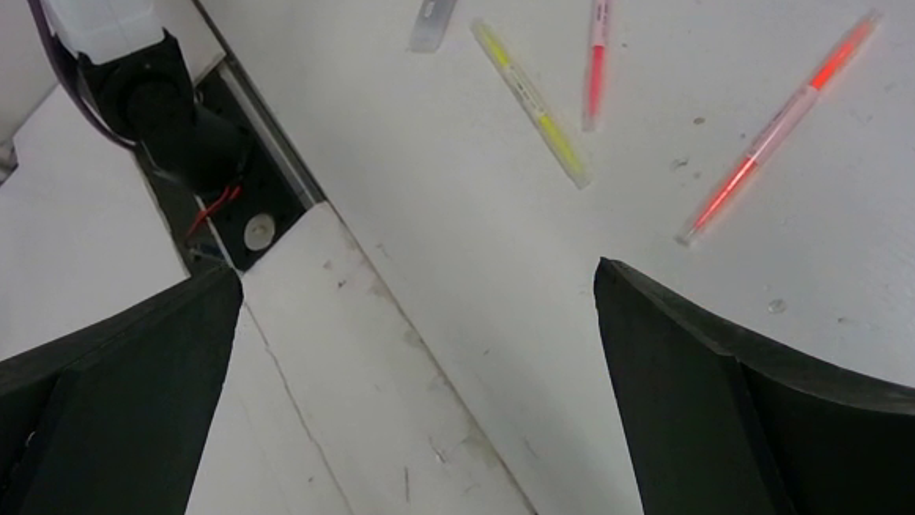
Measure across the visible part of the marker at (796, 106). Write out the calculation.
True span ≈ 15.6 cm
Opposite edges: (681, 243), (877, 13)
Span in pixels = √((877 − 681)² + (243 − 13)²) = 302 px
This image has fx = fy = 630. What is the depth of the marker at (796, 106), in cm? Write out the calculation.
Distance from the camera = focal length × true span / span in pixels = 630 × 15.6 / 302 = 32.5 cm
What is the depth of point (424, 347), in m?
0.381
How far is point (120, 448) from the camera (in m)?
0.094
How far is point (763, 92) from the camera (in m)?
0.335
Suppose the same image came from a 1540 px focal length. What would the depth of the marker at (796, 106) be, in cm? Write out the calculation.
Distance from the camera = focal length × true span / span in pixels = 1540 × 15.6 / 302 = 79.5 cm
